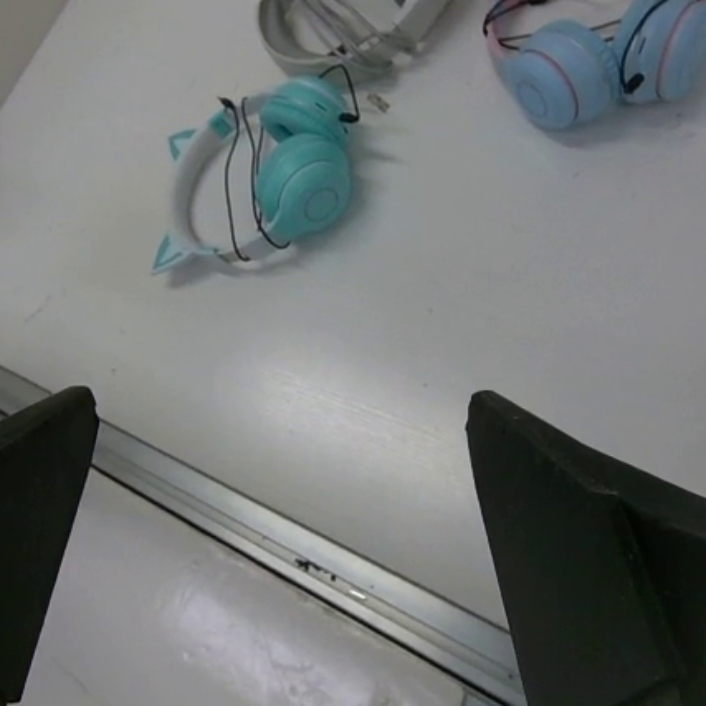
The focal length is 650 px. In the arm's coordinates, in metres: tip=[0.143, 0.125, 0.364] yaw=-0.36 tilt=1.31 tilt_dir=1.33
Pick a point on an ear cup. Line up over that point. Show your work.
Ear cup: pixel (562, 76)
Where the gripper would land: (500, 536)
Gap right in the image ~ 0.090 m
Gap up in the image ~ 0.320 m
Image right, in the arm's axes = (cos(yaw), sin(yaw)) = (cos(-0.36), sin(-0.36)) = (0.936, -0.352)
Image up, in the arm's axes = (-sin(yaw), cos(yaw)) = (0.352, 0.936)
Move = gap right * image right + gap up * image up = 0.090 * (0.936, -0.352) + 0.320 * (0.352, 0.936) = (0.197, 0.268) m
Goal = tip + move = (0.143, 0.125) + (0.197, 0.268) = (0.340, 0.393) m
Length of the move = sqrt(0.197**2 + 0.268**2) = 0.333 m
Lined up before the move (within 0.02 m)? 0.333 >= 0.02, so no
